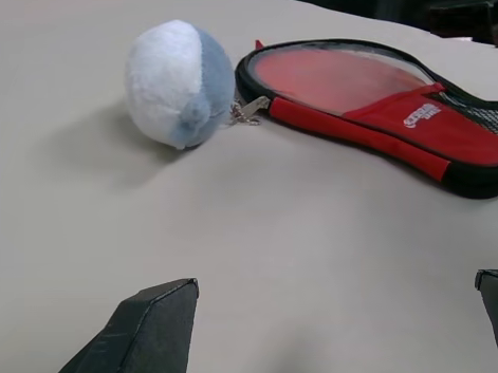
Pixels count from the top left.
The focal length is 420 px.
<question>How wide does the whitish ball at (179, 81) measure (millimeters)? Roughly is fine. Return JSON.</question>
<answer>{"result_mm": 67}</answer>
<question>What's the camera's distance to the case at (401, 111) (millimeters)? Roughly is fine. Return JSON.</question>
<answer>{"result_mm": 308}</answer>
